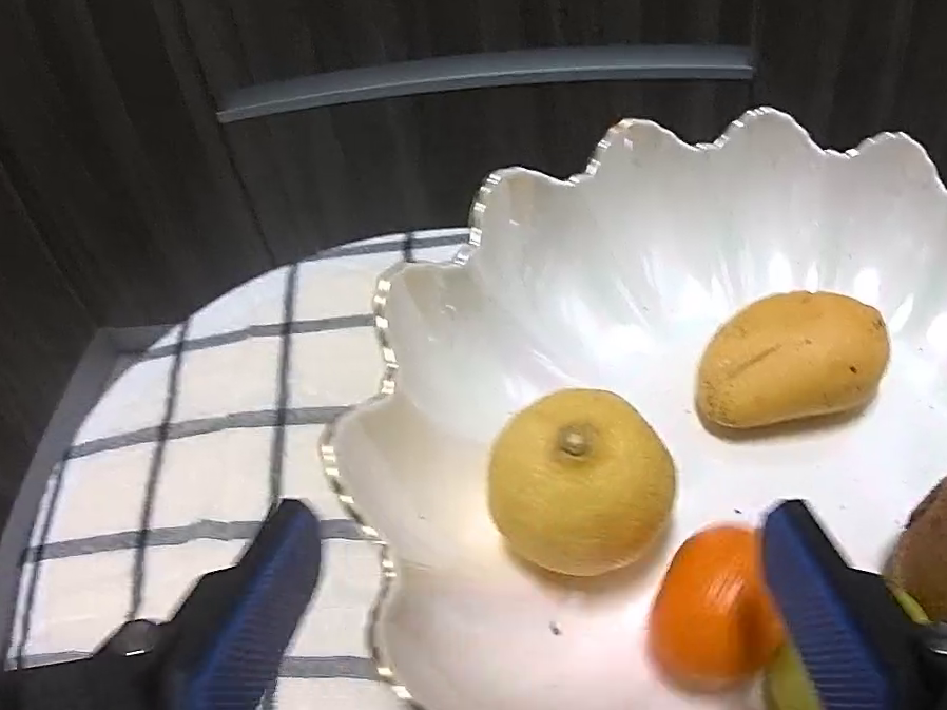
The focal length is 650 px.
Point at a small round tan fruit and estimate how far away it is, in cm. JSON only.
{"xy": [580, 472], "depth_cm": 15.8}
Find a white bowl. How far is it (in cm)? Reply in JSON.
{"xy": [603, 281], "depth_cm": 26.1}
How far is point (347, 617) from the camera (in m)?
0.20
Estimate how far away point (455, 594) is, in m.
0.17
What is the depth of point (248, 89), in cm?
62.9
